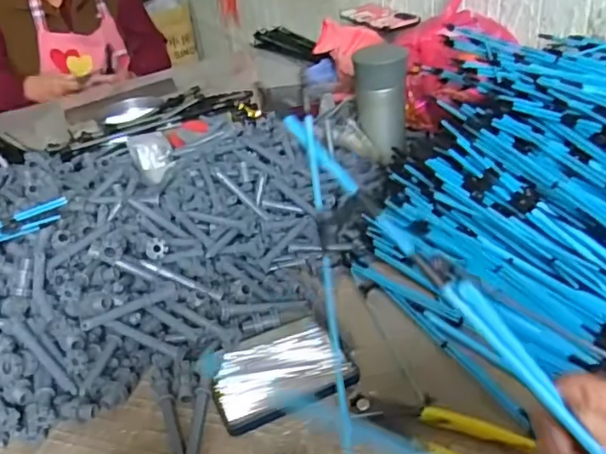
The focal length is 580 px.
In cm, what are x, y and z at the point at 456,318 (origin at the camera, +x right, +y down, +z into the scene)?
(14.4, 8.6, 55.4)

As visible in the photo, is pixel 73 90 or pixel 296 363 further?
pixel 73 90

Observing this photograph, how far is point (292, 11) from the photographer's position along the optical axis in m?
1.480

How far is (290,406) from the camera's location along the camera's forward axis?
1.639 feet

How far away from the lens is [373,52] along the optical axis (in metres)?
0.761

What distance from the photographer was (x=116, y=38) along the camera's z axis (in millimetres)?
1478

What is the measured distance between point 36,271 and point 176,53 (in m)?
1.825

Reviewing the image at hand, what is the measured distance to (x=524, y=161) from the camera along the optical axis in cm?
57.7

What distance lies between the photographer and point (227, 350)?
542mm

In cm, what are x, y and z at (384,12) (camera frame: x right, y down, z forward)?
(14.9, -39.7, 108.4)

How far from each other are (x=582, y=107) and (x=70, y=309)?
0.519 metres

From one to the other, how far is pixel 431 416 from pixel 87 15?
1.323m

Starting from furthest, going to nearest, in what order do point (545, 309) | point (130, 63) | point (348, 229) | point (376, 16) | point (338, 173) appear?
point (130, 63) > point (376, 16) > point (338, 173) > point (348, 229) > point (545, 309)

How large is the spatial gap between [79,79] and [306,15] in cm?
58.1

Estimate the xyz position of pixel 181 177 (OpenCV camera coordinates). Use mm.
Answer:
(-156, -63, 731)

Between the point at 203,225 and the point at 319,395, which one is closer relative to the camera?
the point at 319,395

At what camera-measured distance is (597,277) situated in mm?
511

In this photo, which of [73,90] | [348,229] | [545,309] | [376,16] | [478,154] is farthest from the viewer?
[73,90]

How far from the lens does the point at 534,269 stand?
53.9 cm

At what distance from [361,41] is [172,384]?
746 mm

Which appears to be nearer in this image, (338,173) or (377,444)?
(377,444)

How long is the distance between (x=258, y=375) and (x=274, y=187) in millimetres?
277

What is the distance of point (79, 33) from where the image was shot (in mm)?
1404
